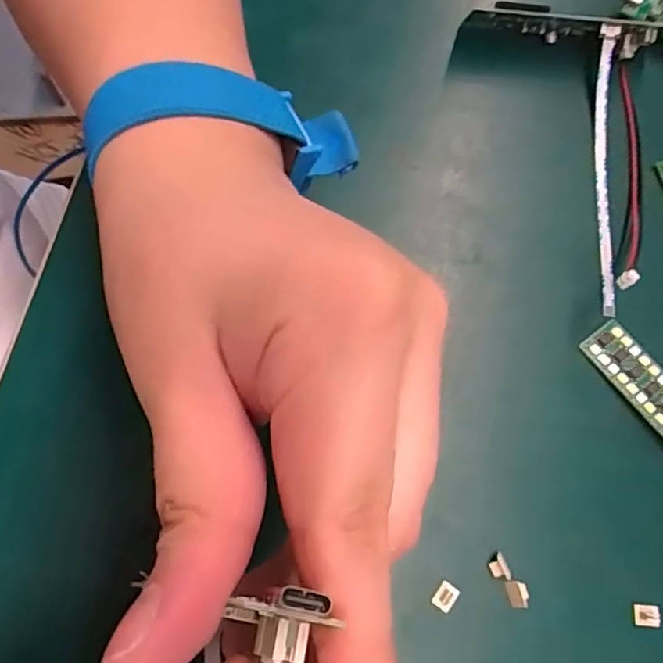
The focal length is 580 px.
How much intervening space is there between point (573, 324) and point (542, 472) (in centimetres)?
5.7

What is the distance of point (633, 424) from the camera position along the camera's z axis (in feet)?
0.684

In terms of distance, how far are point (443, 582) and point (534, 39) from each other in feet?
0.740

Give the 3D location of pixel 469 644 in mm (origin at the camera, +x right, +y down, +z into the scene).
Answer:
(44, 99, 185)

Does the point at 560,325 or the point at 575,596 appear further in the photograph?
the point at 560,325

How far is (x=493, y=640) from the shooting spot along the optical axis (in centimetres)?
18.5

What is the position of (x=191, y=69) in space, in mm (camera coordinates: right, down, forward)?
(-37, -69, 153)

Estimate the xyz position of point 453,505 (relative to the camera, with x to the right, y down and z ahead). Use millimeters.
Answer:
(41, 59, 197)

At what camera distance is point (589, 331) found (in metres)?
0.219

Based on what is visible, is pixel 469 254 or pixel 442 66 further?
pixel 442 66

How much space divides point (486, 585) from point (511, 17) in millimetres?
218

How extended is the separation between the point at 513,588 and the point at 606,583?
3.4 centimetres

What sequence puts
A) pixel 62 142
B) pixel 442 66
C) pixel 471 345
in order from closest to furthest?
pixel 471 345, pixel 442 66, pixel 62 142

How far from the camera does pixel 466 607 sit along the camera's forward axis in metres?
0.187

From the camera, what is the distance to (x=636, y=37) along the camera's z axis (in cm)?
24.9

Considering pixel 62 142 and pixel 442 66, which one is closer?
pixel 442 66

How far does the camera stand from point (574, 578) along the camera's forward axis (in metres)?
0.193

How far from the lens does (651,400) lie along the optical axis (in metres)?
0.208

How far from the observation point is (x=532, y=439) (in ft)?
0.678

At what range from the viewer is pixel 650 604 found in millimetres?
192

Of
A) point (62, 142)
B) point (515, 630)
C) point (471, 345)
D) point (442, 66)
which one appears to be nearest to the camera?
point (515, 630)

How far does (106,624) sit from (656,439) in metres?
0.194
